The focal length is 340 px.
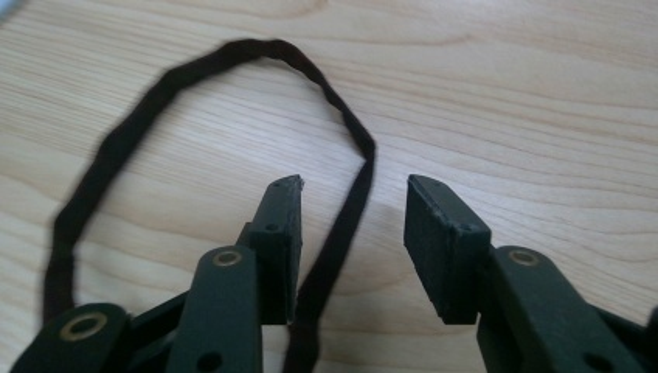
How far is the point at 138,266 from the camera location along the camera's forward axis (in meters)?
0.13

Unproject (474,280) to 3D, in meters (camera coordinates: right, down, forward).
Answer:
(0.032, 0.021, 0.074)

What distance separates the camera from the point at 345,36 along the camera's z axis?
14.5 cm

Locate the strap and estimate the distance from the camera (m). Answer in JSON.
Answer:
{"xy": [115, 148], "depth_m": 0.141}

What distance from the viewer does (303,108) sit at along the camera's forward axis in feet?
0.46

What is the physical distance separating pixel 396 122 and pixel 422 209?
0.06 metres

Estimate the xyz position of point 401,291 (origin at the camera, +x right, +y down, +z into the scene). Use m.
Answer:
(0.027, 0.039, 0.125)

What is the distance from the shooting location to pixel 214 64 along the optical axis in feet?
0.48

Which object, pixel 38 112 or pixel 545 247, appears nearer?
pixel 545 247

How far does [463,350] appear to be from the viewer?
12.1 cm

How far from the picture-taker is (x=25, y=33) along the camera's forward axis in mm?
153

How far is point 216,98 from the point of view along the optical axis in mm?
143

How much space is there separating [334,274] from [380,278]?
0.02 m

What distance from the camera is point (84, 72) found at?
149 mm

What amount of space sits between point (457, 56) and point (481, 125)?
0.03 m

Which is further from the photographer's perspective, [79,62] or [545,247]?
[79,62]

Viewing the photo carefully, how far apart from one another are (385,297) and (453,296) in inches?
2.10
